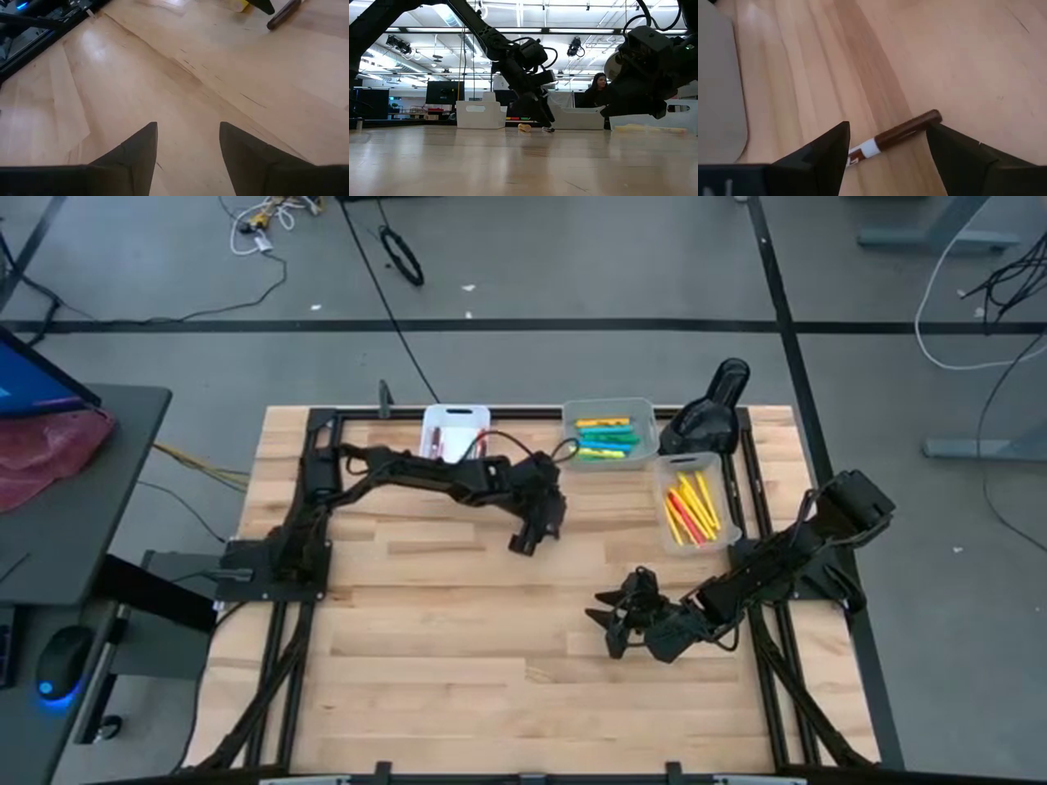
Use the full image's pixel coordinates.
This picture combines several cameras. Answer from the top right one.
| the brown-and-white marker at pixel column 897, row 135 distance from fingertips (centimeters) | 1 |
